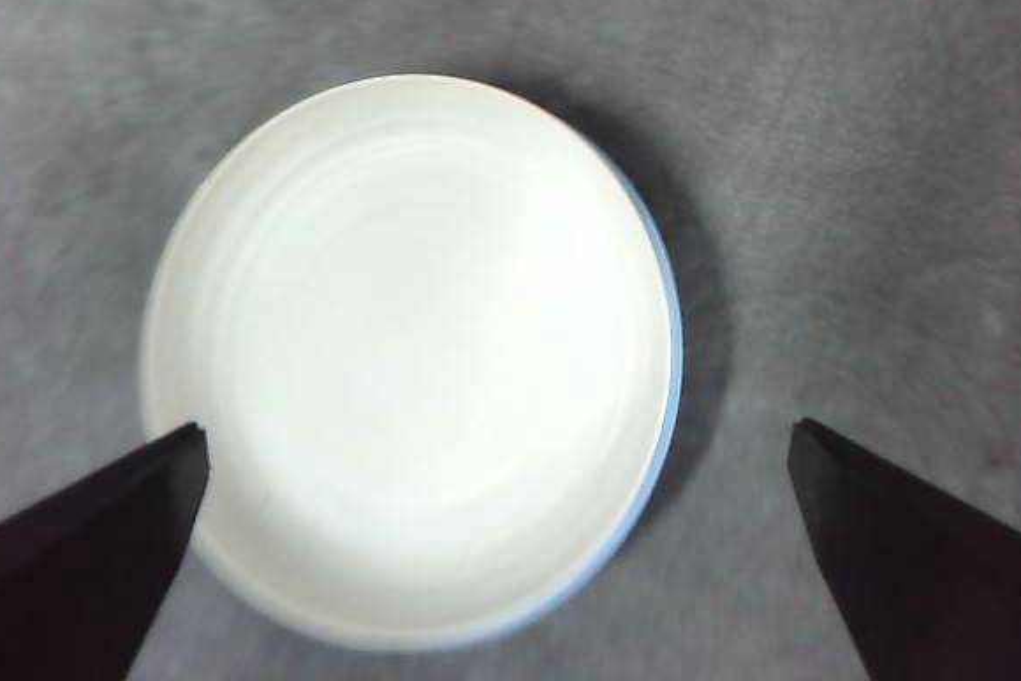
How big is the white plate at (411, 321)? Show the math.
Real size ≈ 19.6 cm
Edges: (411, 76), (411, 648)
Size in the image = 648 - 76 = 572 px
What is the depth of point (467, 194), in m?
0.299
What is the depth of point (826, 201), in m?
0.259
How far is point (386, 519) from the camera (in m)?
0.292
